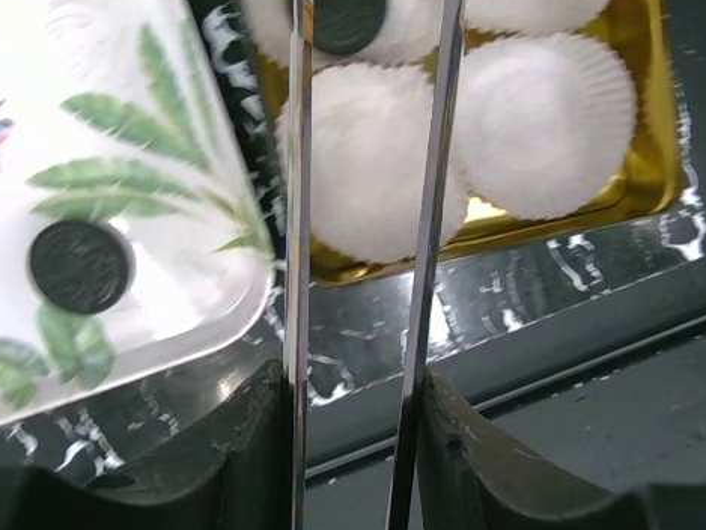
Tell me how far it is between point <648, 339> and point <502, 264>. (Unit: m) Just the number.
0.104
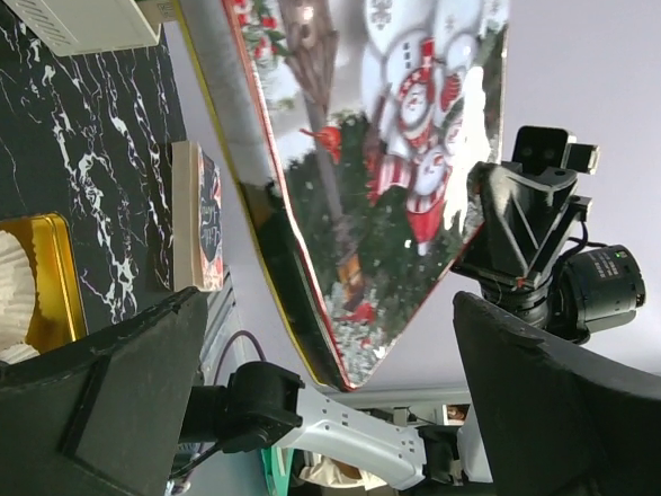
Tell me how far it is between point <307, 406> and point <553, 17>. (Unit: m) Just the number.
0.607
